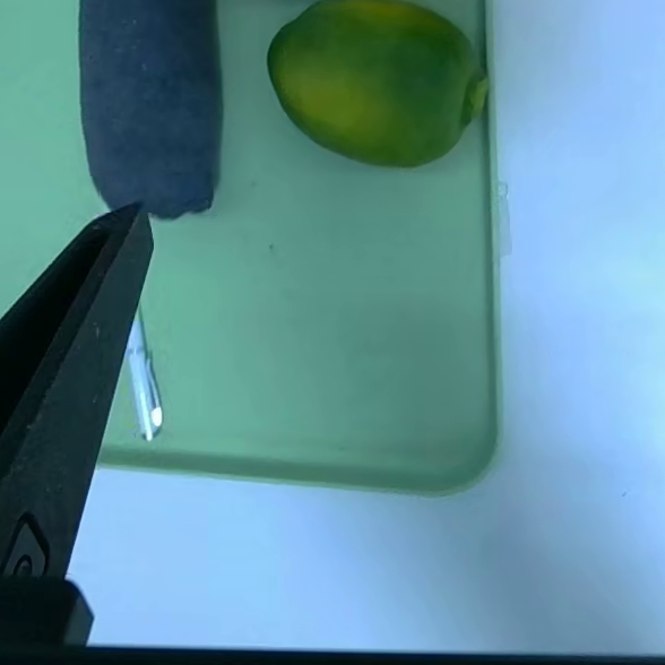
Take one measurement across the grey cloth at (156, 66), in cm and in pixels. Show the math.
Real span ≈ 5.8 cm
Opposite edges: (80, 69), (218, 65)
Apparent span = sqrt((218 - 80)^2 + (69 - 65)^2) = 138 px
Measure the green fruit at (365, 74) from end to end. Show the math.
Real span ≈ 8.2 cm
Opposite edges: (274, 38), (473, 117)
Apparent span = sqrt((473 - 274)^2 + (117 - 38)^2) = 214 px
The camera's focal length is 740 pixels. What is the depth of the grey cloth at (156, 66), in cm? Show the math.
Distance = focal length * real span / apparent span = 740 * 5.8 / 138 = 31.1 cm
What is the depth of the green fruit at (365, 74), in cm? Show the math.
Distance = focal length * real span / apparent span = 740 * 8.2 / 214 = 28.4 cm
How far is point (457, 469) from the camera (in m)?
0.347
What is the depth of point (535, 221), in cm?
32.8
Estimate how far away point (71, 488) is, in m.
0.095
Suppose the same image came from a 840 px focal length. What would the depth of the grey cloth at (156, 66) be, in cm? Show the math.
Distance = focal length * real span / apparent span = 840 * 5.8 / 138 = 35.3 cm
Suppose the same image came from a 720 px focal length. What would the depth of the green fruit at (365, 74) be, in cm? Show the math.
Distance = focal length * real span / apparent span = 720 * 8.2 / 214 = 27.6 cm
